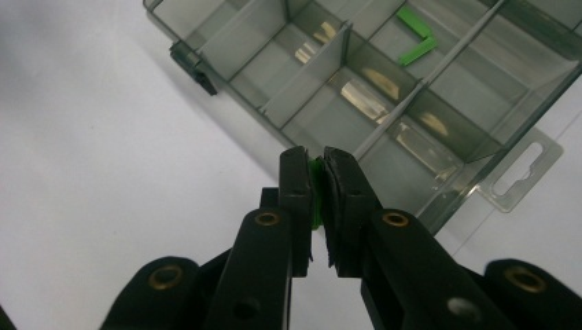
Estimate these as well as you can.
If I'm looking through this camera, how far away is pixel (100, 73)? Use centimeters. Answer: 20.8 centimeters.
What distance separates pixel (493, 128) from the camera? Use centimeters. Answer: 17.5 centimeters.
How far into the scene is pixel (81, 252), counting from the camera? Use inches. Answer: 7.4 inches.
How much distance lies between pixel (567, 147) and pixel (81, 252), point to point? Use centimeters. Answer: 29.9 centimeters.
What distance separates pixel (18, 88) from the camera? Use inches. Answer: 8.3 inches.
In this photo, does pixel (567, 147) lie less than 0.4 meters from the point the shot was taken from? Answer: Yes.
